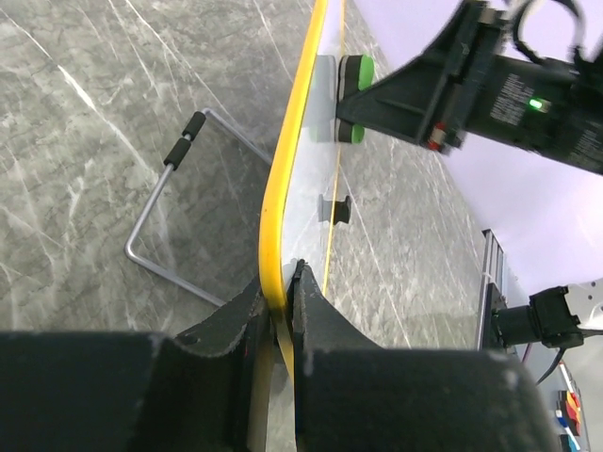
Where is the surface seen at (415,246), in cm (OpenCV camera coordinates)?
(16.7, 2.6, 53.7)

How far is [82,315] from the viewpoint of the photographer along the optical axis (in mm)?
197

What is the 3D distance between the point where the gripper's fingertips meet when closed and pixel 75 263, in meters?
0.13

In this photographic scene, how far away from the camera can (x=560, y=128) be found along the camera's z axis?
0.24m

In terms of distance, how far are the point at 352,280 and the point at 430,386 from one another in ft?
1.20

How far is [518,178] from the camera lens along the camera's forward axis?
2.571 feet

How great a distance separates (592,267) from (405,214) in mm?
576

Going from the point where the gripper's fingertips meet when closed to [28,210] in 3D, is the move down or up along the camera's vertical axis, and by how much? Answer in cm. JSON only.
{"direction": "up", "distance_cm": 2.7}

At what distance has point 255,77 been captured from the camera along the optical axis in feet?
1.27

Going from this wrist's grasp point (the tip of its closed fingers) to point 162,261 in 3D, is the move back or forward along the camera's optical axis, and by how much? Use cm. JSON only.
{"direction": "forward", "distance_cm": 9.2}

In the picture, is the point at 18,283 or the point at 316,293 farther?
the point at 18,283

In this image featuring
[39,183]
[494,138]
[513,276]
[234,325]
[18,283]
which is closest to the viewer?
[234,325]

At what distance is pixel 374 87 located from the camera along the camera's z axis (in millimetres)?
289

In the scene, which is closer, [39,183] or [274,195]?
[274,195]

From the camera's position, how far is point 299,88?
0.14 m

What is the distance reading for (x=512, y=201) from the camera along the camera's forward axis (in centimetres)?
81.4

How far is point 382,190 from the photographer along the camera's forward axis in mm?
517

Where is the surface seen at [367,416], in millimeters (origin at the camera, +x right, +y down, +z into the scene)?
(6, 16, 31)

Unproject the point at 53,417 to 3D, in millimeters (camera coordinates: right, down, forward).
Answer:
(-21, 16, 31)

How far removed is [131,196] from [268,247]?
6.65 inches

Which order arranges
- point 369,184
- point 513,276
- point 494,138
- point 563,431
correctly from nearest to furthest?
point 494,138 < point 369,184 < point 563,431 < point 513,276

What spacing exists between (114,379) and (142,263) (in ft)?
0.69

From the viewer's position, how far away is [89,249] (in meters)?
0.21

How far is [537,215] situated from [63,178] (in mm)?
890

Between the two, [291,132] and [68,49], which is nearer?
[291,132]

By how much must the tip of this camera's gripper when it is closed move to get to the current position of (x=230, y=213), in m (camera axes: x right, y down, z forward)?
(-0.051, -0.030, 0.150)

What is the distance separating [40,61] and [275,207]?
0.22m
